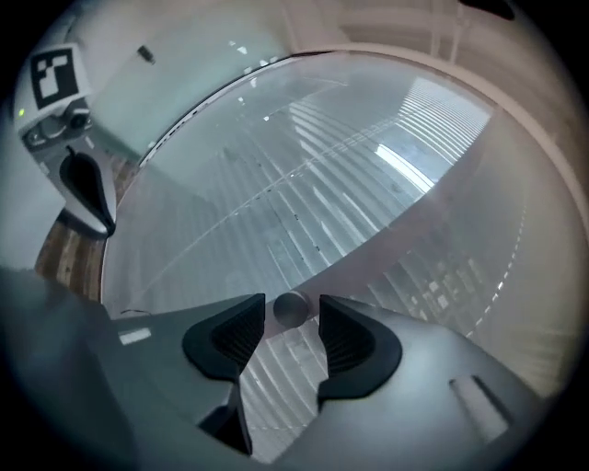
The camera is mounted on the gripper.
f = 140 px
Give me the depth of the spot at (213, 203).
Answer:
~8.2 in.
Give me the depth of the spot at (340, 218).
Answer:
~5.6 in.
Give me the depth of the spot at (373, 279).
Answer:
~4.0 in.
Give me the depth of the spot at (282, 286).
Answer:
~5.1 in.
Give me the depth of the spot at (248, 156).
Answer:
~9.1 in.
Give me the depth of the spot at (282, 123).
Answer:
~9.8 in.
